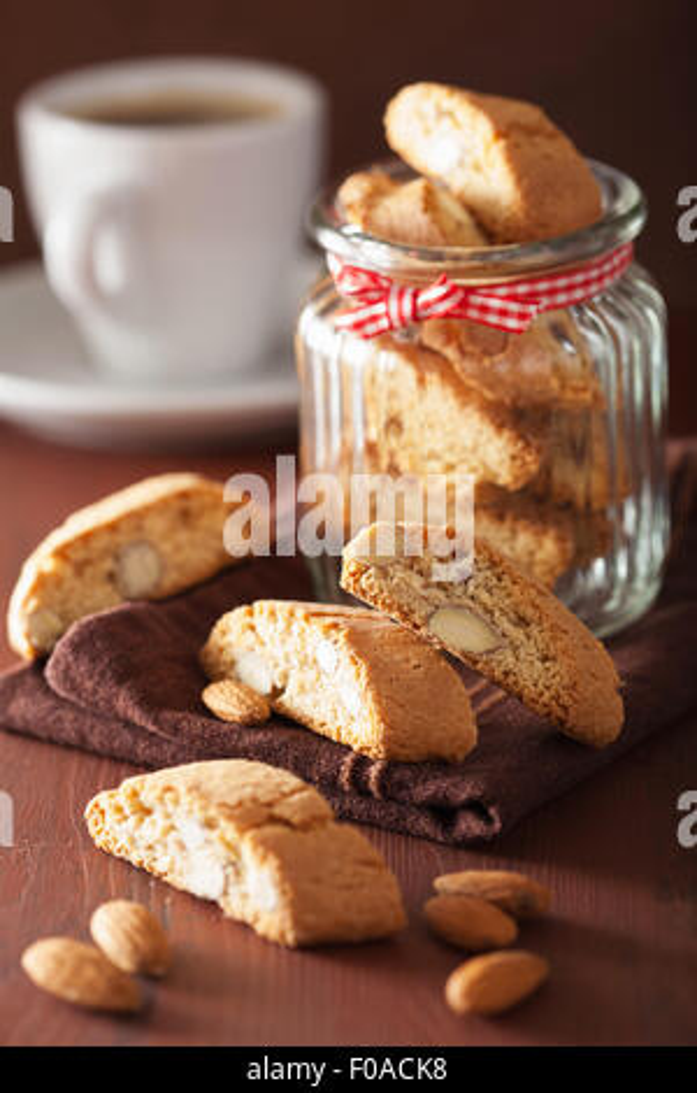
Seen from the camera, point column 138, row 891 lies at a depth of 52cm.
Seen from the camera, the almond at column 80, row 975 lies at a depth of 49cm.
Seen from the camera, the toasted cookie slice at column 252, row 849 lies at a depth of 50cm.
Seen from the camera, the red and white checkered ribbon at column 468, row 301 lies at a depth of 58cm.
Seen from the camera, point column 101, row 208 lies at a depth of 72cm.
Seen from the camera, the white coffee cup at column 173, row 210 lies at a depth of 73cm.
